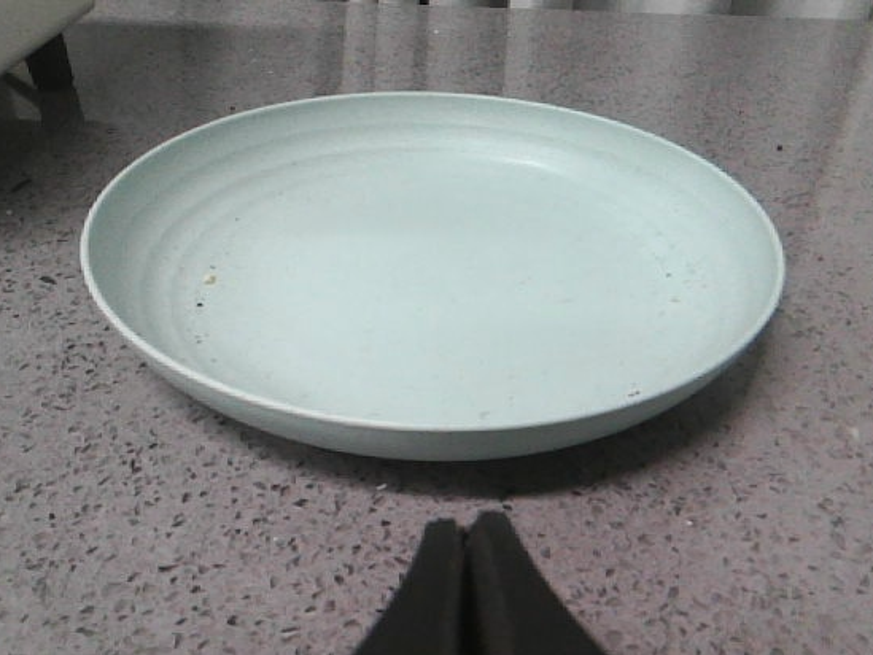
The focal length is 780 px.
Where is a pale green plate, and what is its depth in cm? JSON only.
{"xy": [434, 261], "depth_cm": 26.5}
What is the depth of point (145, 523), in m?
0.17
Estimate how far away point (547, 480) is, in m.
0.19
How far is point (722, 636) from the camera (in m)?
0.16
